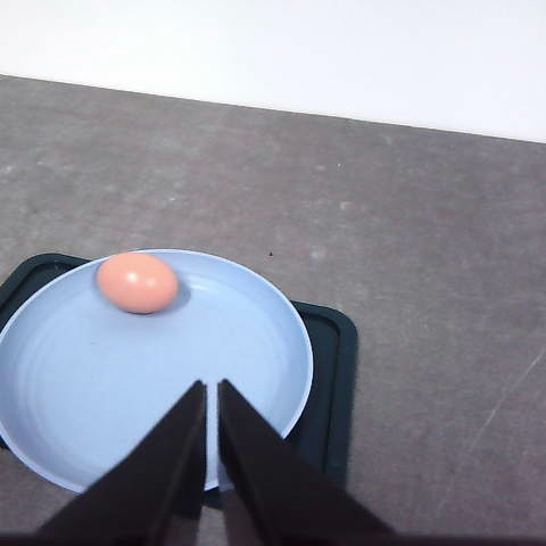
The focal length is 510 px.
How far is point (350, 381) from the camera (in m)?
0.336
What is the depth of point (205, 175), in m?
0.538
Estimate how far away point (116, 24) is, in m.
0.647
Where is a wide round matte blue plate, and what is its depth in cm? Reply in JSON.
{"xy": [84, 374], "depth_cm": 33.4}
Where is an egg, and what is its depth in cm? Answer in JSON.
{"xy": [135, 281], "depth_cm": 35.0}
